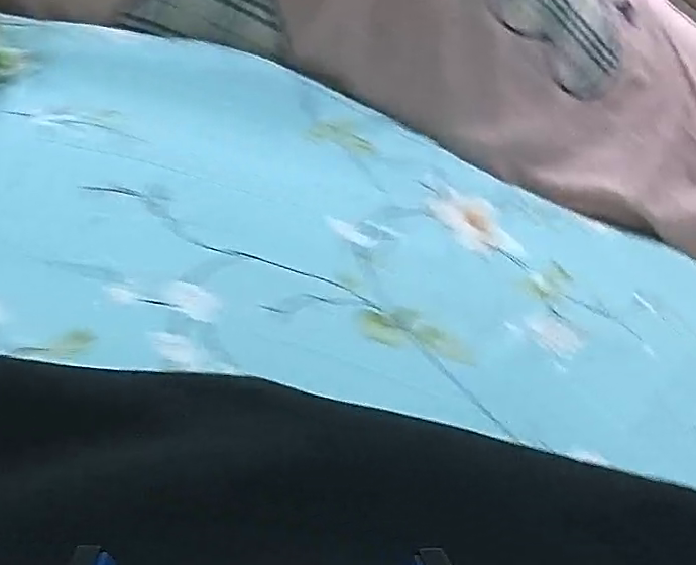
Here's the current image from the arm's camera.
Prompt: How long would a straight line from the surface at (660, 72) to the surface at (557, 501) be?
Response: 693 mm

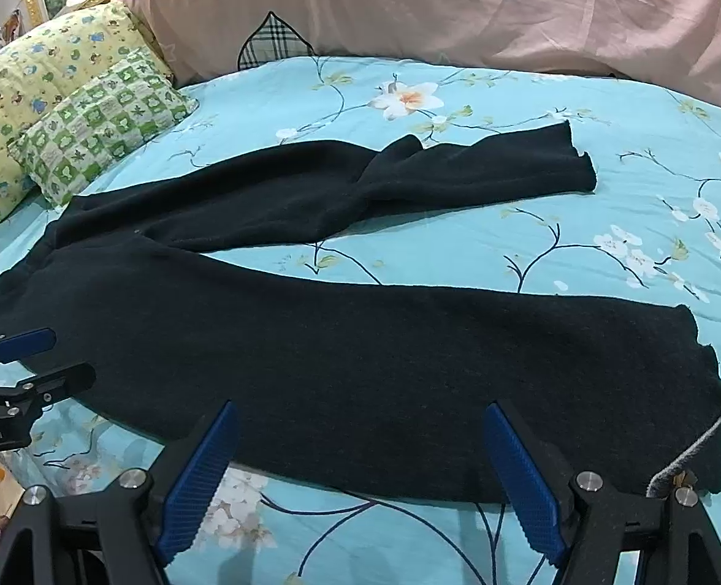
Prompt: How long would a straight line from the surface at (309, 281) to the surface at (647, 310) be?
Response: 205 mm

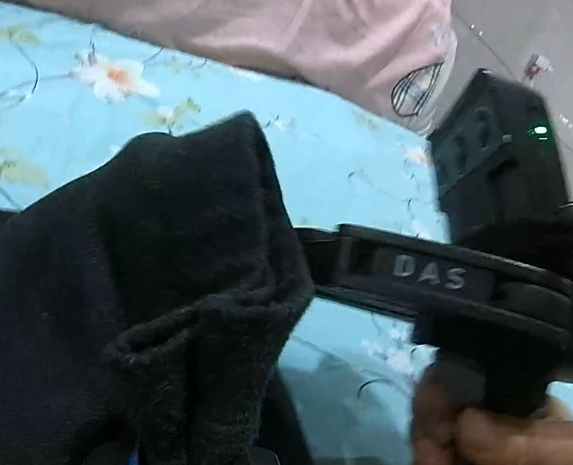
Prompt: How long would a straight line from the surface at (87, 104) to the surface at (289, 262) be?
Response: 363 mm

